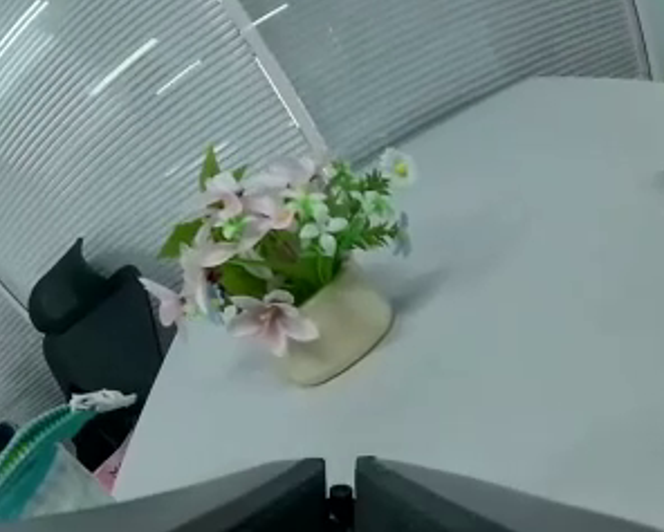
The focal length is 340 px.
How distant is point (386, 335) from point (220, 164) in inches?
27.51

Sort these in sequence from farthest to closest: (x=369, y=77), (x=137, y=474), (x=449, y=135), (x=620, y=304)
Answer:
1. (x=369, y=77)
2. (x=449, y=135)
3. (x=137, y=474)
4. (x=620, y=304)

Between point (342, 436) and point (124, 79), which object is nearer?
point (342, 436)

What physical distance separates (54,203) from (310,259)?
37.67 inches

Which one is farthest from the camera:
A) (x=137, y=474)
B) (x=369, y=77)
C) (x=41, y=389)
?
(x=41, y=389)

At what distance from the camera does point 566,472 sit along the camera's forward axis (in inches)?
5.53

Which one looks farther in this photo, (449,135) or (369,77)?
(369,77)

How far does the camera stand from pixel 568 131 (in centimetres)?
43.7

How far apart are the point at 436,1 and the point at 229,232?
2.811 feet

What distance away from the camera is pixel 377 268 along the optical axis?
413 mm

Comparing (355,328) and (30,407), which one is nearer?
(355,328)

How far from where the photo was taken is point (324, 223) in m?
0.21

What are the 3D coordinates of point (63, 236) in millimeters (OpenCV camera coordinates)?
(-782, -97, 848)

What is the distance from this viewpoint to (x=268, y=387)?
339mm

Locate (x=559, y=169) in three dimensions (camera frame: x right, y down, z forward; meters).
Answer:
(0.281, -0.124, 0.370)

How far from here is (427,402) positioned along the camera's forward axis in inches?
8.94

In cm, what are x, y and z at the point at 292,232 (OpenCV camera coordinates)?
(-2.5, -2.2, 21.9)

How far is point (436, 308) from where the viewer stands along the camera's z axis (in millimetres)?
302

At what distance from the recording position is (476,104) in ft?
2.64

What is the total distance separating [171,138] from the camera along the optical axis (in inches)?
31.12

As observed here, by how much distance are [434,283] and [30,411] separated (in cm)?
174.1

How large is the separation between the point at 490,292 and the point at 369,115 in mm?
672

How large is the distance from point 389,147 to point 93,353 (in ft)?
3.14
